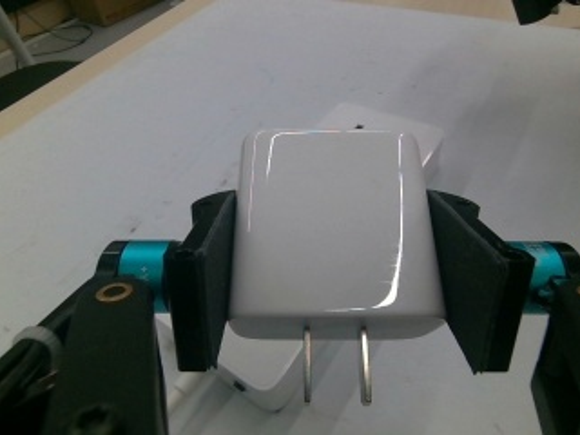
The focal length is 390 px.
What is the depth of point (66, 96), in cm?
42.6
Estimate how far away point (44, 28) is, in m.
2.282
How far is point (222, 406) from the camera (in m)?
0.199
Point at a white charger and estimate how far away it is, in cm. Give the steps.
Position in the image: (336, 276)
Edge pixels: (234, 266), (435, 266)
Size in pixels = 435 − 234 = 201 px
Physical size ≈ 4.1 cm
Depth = focal length × physical size / size in pixels = 390 × 4.1 / 201 = 8.0 cm
